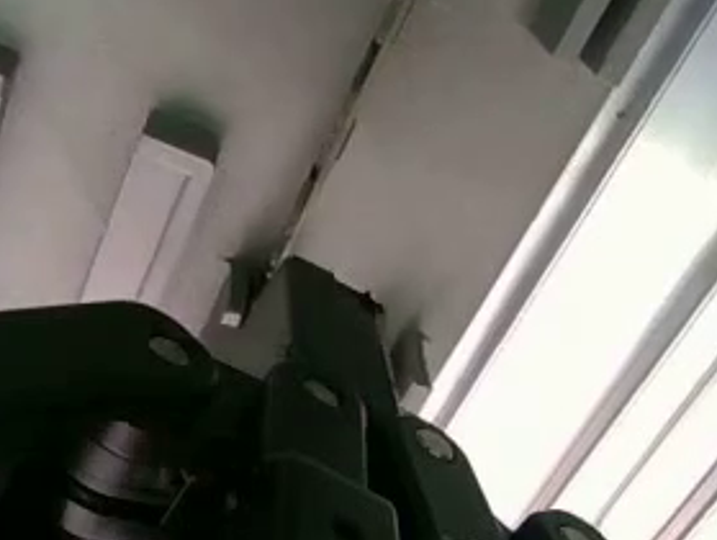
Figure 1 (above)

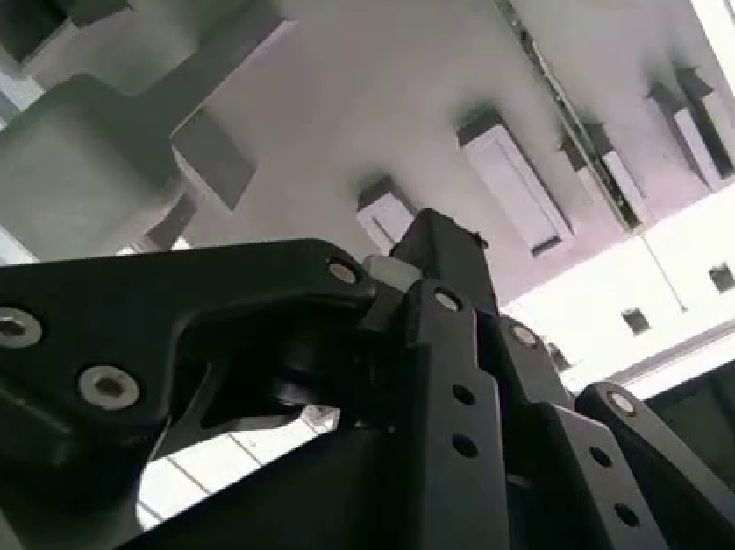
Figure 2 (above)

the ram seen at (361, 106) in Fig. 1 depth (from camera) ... 9 inches
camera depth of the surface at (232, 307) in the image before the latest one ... 9 inches
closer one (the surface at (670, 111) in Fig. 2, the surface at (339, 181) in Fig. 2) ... the surface at (670, 111) in Fig. 2
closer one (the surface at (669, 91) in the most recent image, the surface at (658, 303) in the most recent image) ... the surface at (669, 91) in the most recent image
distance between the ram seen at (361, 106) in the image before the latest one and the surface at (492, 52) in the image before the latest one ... 1 inch
